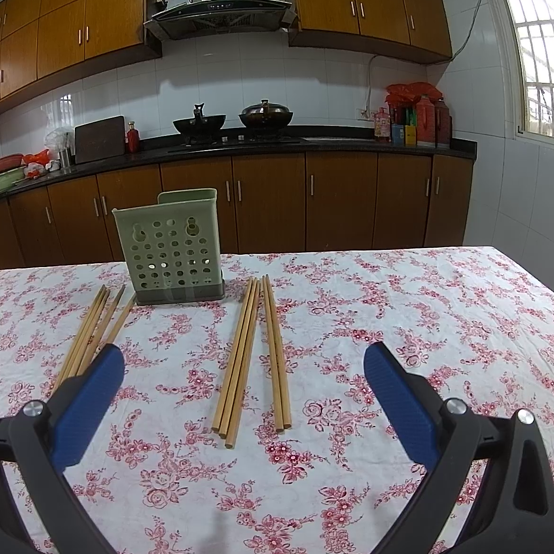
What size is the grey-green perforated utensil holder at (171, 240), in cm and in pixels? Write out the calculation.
Actual size ≈ 15.6 cm
Opposite edges: (163, 192), (172, 302)
Apparent size = √((172 − 163)² + (302 − 192)²) = 110 px
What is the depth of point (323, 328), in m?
0.334
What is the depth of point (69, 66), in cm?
126.8
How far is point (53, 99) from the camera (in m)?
1.654
